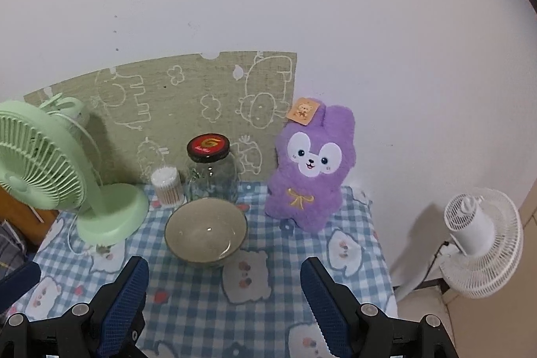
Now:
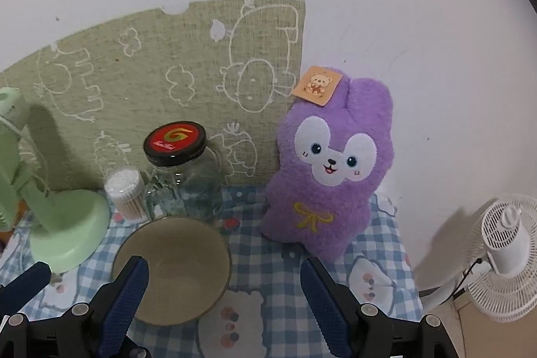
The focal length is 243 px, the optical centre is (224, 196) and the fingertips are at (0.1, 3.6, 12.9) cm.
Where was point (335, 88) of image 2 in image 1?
[314, 112]
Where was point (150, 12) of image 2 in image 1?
[192, 55]
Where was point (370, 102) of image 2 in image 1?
[338, 122]
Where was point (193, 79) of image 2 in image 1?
[220, 105]
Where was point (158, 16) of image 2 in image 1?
[197, 59]
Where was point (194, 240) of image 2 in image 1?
[220, 214]
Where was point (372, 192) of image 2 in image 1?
[342, 183]
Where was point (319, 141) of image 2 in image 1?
[303, 148]
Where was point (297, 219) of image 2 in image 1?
[289, 200]
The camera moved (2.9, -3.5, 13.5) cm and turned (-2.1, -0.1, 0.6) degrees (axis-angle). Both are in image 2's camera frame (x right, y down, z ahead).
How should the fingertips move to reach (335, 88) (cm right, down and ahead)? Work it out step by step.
In image 1: (314, 112)
Lens distortion: too large to triangulate
Depth by eye ≈ 21.7 cm
Right of the camera ≈ 11.6 cm
Down from the camera ≈ -11.4 cm
Offset = (right, down, depth) − fingertips = (11.6, -11.4, 21.7) − (0.1, 3.6, 12.9) = (11.5, -15.0, 8.8) cm
Would closing now pinch that exact spot? no
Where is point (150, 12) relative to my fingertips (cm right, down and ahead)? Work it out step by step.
In image 1: (192, 55)
Lens distortion: too large to triangulate
Depth by eye ≈ 20.6 cm
Right of the camera ≈ -8.3 cm
Down from the camera ≈ -20.8 cm
Offset = (right, down, depth) − fingertips = (-8.3, -20.8, 20.6) − (0.1, 3.6, 12.9) = (-8.4, -24.4, 7.7) cm
Would closing now pinch that exact spot? no
